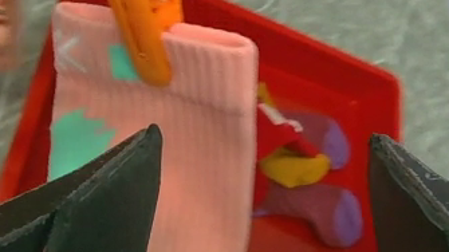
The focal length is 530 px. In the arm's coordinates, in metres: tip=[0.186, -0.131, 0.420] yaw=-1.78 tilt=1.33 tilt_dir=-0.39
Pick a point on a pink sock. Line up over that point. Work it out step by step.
Pink sock: pixel (180, 158)
Spot straight below the gripper: (6, 243)
Offset right in the image ≈ 0.008 m
Offset up in the image ≈ 0.012 m
Image right, in the arm's axes = (cos(yaw), sin(yaw)) = (cos(-1.78), sin(-1.78)) = (-0.208, -0.978)
Image up, in the arm's axes = (-sin(yaw), cos(yaw)) = (0.978, -0.208)
Move = offset right · image right + offset up · image up = 0.008 · (-0.208, -0.978) + 0.012 · (0.978, -0.208) = (0.010, -0.010) m
New position = tip + move = (0.186, -0.131) + (0.010, -0.010) = (0.196, -0.141) m
Length of the move = √(0.010² + (-0.010)²) = 0.014 m
Lined up before the move (within 0.02 m)? 0.014 < 0.02, so yes
